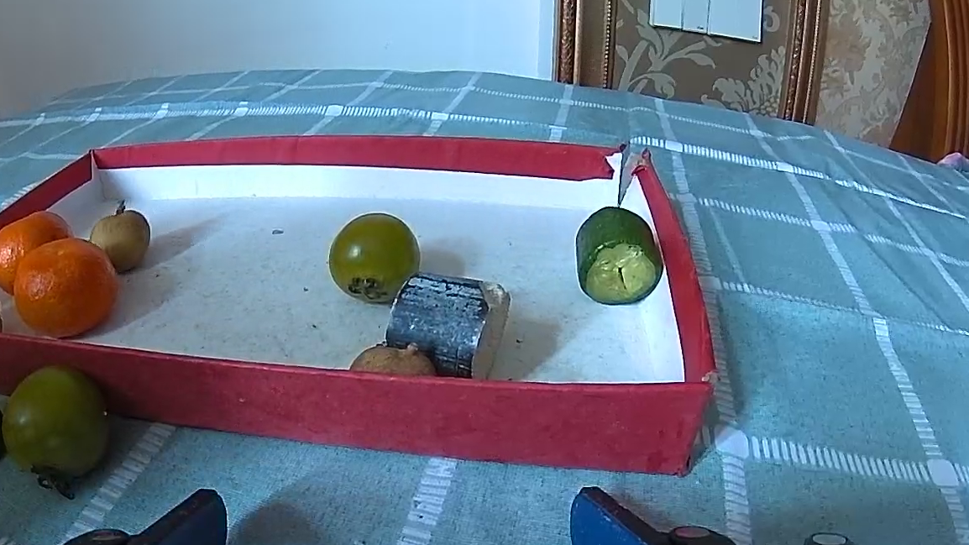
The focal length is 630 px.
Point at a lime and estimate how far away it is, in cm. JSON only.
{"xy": [374, 253], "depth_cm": 23.1}
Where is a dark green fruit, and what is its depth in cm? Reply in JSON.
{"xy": [617, 249], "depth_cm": 22.3}
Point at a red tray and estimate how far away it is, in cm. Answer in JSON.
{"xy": [510, 204], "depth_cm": 31.4}
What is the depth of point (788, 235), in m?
0.302
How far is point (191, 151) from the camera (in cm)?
33.6
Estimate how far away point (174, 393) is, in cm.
18.1
